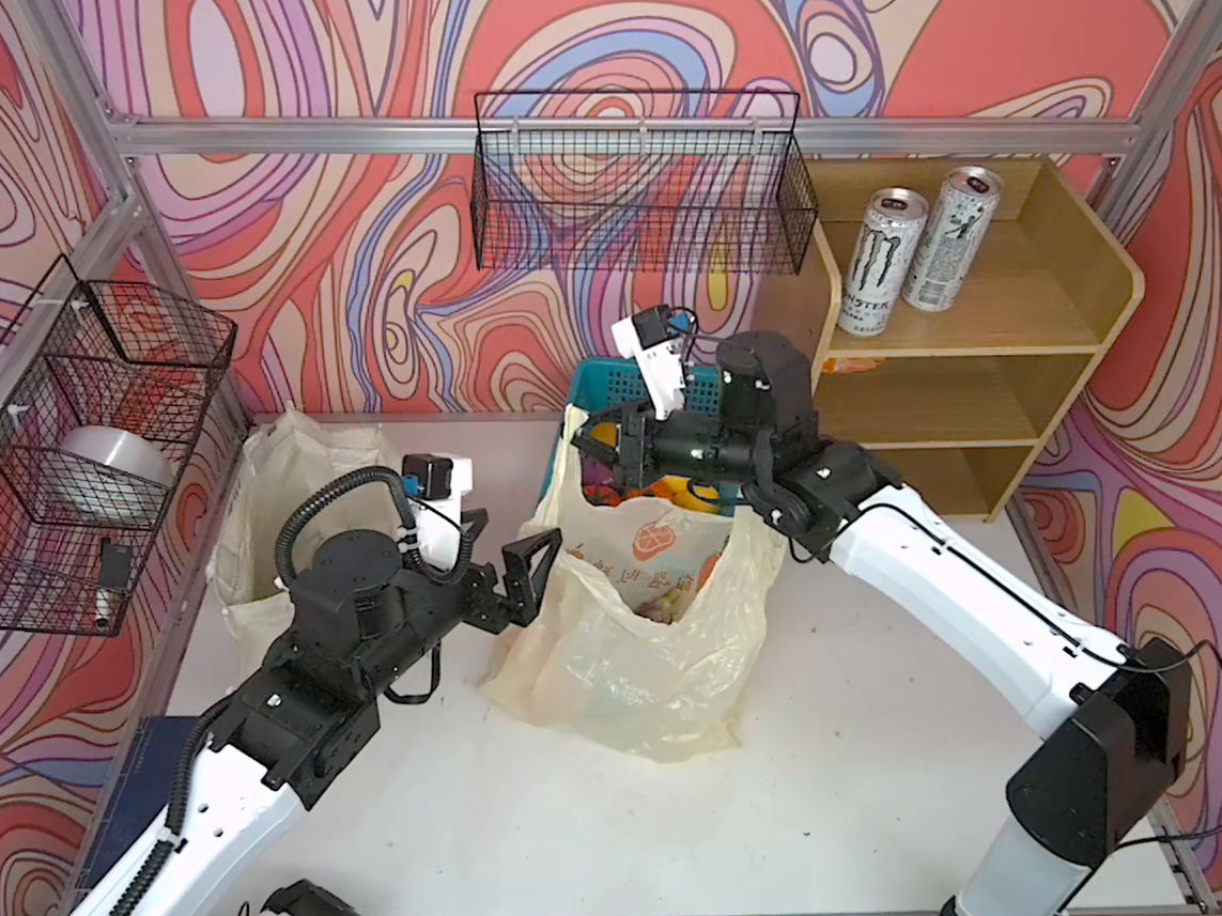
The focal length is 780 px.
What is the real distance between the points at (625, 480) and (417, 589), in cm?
19.2
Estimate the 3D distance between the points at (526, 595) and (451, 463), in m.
0.12
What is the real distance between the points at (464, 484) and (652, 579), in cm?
38.9
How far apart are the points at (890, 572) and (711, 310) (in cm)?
68.9
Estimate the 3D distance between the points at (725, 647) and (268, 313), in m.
0.80
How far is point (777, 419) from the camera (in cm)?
57.6
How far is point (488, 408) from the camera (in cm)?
127.3
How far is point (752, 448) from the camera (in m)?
0.60
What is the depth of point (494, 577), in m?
0.60
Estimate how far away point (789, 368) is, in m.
0.56
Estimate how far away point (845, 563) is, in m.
0.57
